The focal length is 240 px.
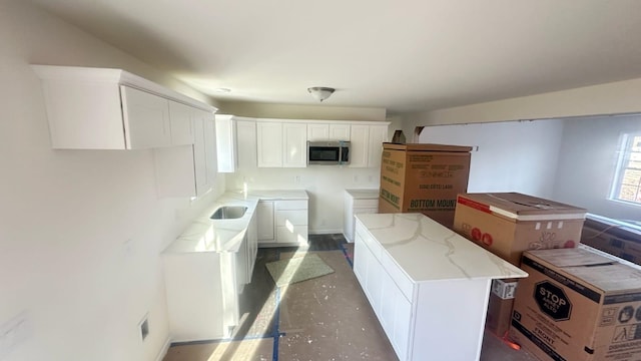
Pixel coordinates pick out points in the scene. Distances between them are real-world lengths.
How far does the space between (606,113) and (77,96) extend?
3.63m

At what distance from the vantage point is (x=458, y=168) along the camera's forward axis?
2.95 metres

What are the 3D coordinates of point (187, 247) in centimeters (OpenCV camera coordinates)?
(-123, 62, 224)

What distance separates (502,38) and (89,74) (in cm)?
190

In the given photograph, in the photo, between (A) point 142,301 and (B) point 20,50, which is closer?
(B) point 20,50

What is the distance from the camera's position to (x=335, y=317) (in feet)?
8.38

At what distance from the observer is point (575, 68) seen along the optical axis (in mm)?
1620

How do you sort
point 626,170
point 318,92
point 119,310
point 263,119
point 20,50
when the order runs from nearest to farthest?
point 20,50, point 119,310, point 318,92, point 263,119, point 626,170

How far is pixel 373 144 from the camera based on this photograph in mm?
4301

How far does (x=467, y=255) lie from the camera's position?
6.46 ft

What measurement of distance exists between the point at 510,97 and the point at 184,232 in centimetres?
395

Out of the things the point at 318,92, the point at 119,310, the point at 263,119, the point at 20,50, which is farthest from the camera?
the point at 263,119

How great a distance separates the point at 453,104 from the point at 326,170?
2.31m

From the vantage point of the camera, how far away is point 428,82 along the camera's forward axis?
2195 millimetres

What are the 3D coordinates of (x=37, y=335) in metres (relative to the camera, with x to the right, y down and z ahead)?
(-1.19, 0.65, 1.02)

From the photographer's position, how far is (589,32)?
1.08 metres

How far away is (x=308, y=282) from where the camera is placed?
316 centimetres

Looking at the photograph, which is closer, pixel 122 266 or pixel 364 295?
pixel 122 266

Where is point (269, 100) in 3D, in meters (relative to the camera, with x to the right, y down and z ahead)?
(-0.79, -1.24, 3.76)

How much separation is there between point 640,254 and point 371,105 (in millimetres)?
3844

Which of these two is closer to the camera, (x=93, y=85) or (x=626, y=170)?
(x=93, y=85)

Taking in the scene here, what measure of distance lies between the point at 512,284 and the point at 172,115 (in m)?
3.06

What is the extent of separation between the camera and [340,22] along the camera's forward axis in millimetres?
1059
